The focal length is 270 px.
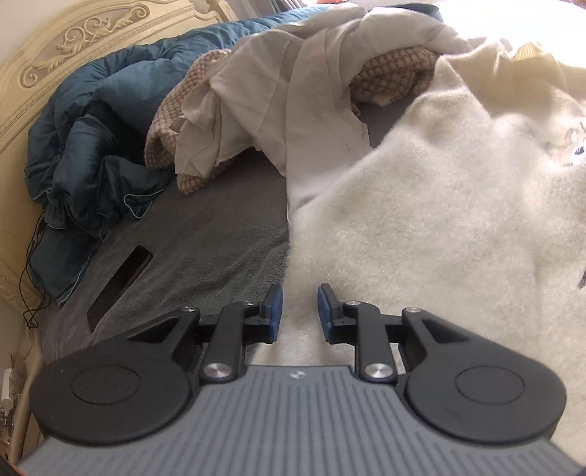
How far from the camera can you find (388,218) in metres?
0.17

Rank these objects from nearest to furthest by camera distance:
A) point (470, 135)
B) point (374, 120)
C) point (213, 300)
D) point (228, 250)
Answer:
point (470, 135)
point (213, 300)
point (228, 250)
point (374, 120)

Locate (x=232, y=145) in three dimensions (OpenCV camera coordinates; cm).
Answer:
(-9.1, -11.3, 36.6)

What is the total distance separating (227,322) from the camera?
3.10 inches

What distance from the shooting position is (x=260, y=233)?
10.64 inches

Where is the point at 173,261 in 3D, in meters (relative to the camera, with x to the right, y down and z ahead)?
(-0.153, 0.044, 0.314)

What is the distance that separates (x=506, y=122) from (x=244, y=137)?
31.5cm

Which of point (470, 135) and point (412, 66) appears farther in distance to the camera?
point (412, 66)

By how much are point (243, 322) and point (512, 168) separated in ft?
0.65

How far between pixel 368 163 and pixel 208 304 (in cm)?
18.6

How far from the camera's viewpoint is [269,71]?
1.079 ft

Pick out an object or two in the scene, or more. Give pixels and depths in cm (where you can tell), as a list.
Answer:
- fleece (440, 220): 15.0 cm
- checked garment (398, 74): 31.3 cm
- blue duvet (92, 128): 49.5 cm
- blanket (220, 238): 29.9 cm
- carved headboard (73, 40)

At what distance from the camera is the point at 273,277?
21.3 cm

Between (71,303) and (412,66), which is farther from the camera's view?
(71,303)

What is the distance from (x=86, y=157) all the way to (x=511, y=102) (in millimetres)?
748

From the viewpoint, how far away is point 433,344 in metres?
0.06

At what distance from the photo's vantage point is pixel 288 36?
32.4 centimetres

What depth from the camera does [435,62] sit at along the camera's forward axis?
0.28 meters
